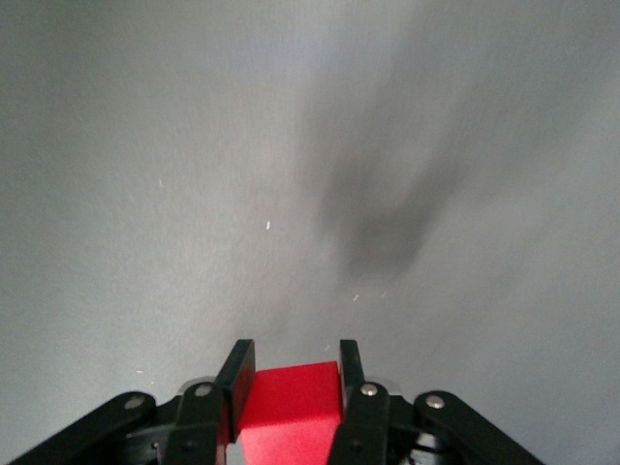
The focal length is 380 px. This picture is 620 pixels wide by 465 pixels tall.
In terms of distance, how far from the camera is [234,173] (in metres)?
0.209

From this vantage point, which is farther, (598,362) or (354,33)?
(598,362)

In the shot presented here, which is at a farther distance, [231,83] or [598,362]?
[598,362]

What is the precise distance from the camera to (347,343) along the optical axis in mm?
154

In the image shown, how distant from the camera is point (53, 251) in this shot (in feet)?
0.761

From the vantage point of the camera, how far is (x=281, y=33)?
183 mm

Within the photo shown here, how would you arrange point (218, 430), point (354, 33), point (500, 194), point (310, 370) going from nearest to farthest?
point (218, 430) → point (310, 370) → point (354, 33) → point (500, 194)

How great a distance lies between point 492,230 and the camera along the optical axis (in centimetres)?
21.5

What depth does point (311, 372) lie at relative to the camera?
147mm

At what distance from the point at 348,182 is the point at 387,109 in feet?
0.142

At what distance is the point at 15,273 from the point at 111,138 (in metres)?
0.118

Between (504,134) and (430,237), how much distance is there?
6.7cm

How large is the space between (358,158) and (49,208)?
0.606 ft

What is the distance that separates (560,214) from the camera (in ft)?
0.688

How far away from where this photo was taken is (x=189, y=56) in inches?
7.41

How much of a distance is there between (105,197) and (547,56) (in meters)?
0.248

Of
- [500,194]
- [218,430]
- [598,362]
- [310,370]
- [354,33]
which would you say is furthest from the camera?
[598,362]

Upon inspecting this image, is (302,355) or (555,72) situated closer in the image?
(555,72)

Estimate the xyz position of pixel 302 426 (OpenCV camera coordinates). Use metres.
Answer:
(-0.003, 0.065, 0.126)

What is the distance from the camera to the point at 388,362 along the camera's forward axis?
0.251 m

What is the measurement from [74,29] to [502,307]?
284 mm

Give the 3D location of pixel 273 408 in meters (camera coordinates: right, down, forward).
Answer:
(-0.014, 0.061, 0.132)

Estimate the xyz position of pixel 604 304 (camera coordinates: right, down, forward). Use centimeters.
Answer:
(18.0, 4.4, 22.9)
